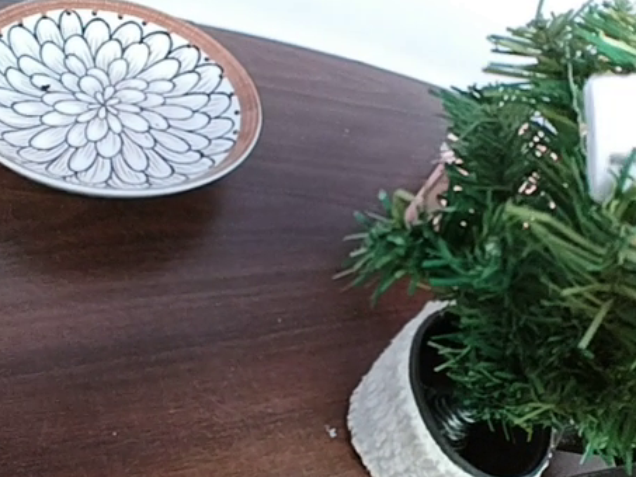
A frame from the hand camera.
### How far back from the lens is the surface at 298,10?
49.7cm

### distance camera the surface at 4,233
21.1cm

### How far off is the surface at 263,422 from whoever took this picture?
21.9cm

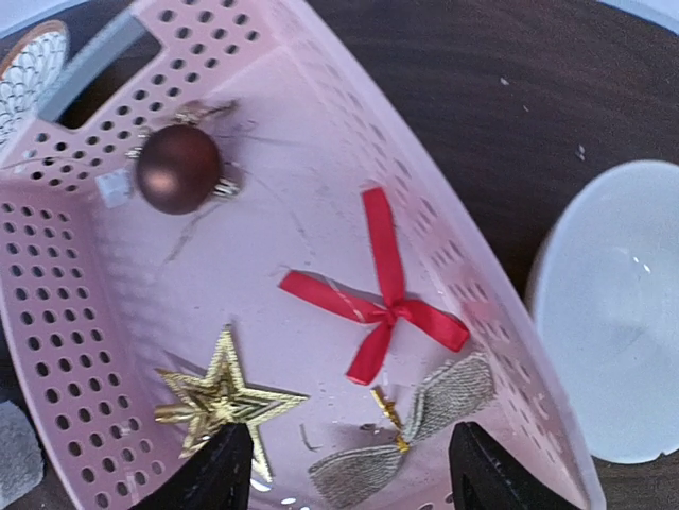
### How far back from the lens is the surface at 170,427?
18.6cm

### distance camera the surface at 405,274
17.3cm

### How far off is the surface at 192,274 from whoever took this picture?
19.7cm

